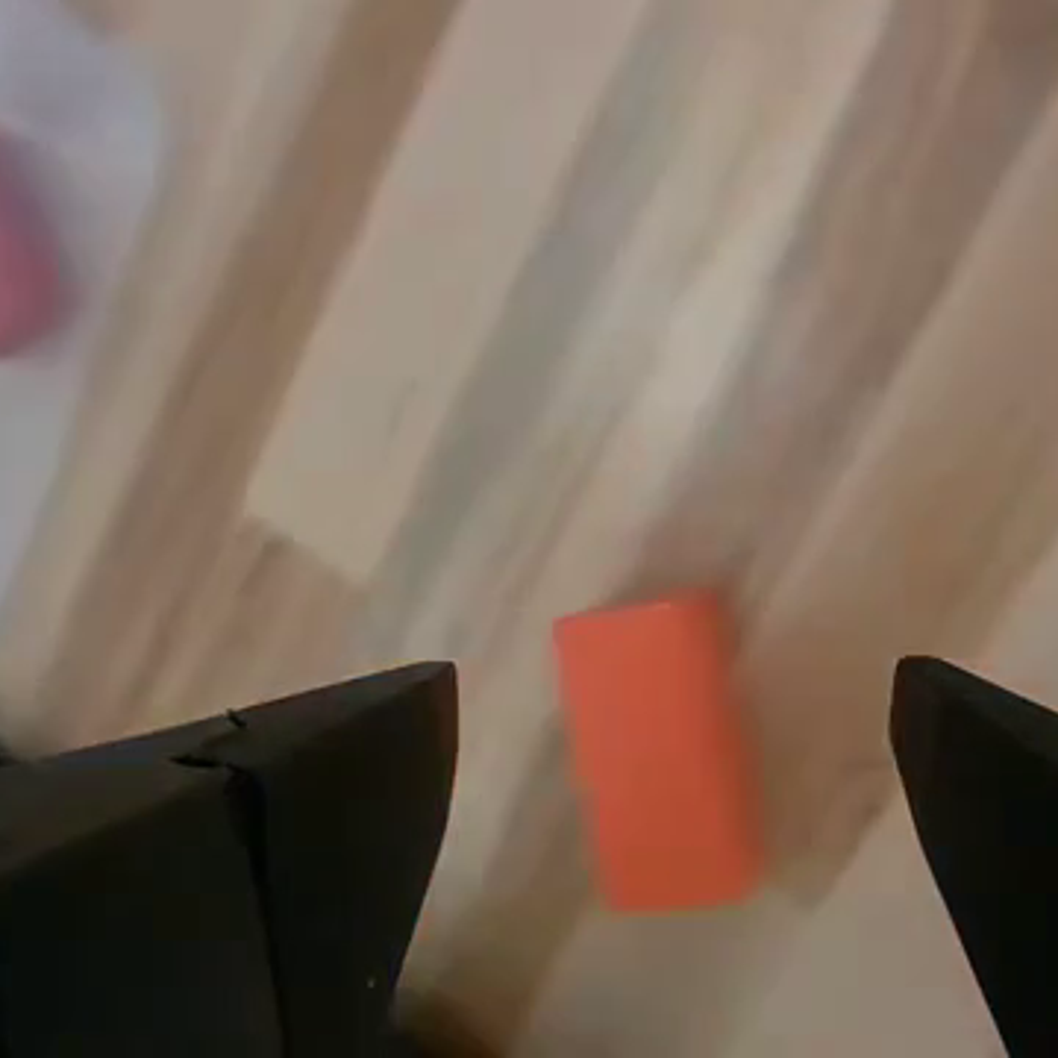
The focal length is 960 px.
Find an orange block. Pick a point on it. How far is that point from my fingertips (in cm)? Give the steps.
Where the fingertips would meet: pixel (674, 705), depth ≈ 11.0 cm
Orange block: pixel (656, 747), depth ≈ 19.6 cm
Ahead = object depth - fingertip depth = 19.6 - 11.0 = 8.6 cm
Right of the fingertips ≈ 0.4 cm
Down from the fingertips ≈ 2.4 cm
Straight-line distance = √(ahead² + right² + down²) = √(8.6² + 0.4² + 2.4²) = 8.9 cm
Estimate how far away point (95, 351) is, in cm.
26.4
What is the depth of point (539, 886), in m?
0.235
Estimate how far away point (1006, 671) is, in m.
0.202
